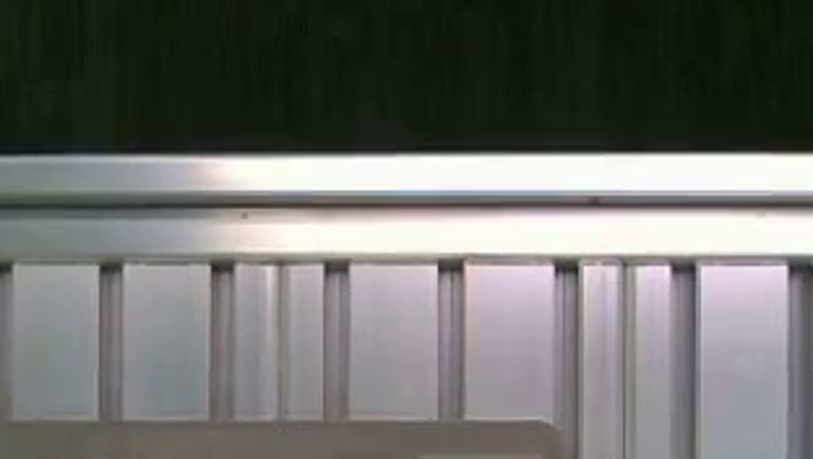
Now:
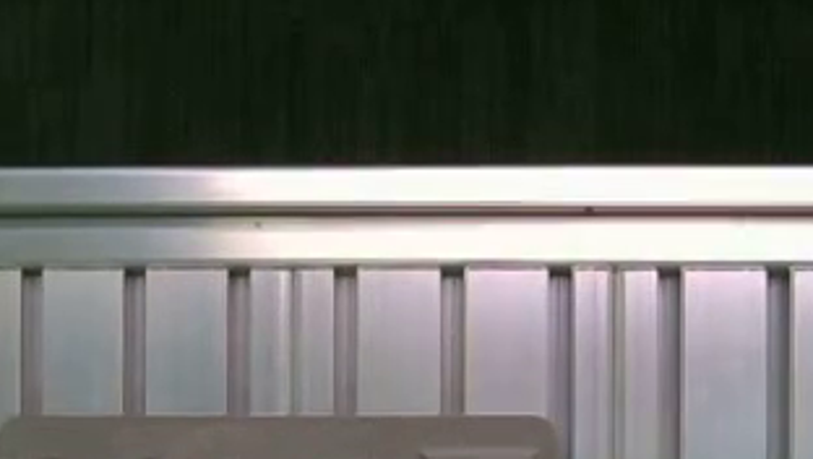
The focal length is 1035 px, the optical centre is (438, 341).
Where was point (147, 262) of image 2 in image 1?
[125, 256]
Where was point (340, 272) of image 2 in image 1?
[330, 267]
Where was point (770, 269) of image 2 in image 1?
[791, 264]
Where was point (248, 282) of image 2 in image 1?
[233, 278]
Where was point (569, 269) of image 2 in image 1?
[576, 264]
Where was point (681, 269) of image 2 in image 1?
[696, 264]
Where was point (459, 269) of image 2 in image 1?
[458, 264]
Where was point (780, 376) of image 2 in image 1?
[802, 378]
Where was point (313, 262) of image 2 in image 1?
[302, 256]
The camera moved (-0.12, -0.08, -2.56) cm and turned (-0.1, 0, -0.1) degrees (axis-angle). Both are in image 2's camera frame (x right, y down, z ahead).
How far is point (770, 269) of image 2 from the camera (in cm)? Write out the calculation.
Same point in image 1: (791, 264)
Lens distortion: small
With the camera's turn undone = (791, 264) rotated by (0.1, 0, 0.1) degrees = (791, 263)
Disparity in x = 791 - 770 = 21 px
Pixels from centre = 791 - 438 = 353 px
Depth = (focal length * move right - pixels from centre * move ahead) / disparity = (1035 * (-0.12) - 353 * (-2.56)) / 21 = (-124.2 - (-903.68)) / 21 = 779.48 / 21 = 37.1 cm
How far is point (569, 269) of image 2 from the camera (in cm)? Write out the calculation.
Same point in image 1: (576, 264)
Lens distortion: small
With the camera's turn undone = (576, 264) rotated by (0.1, 0, 0.1) degrees = (576, 262)
Disparity in x = 576 - 569 = 7 px, too small to triangulate
Depth by eye ~ 38.3 cm
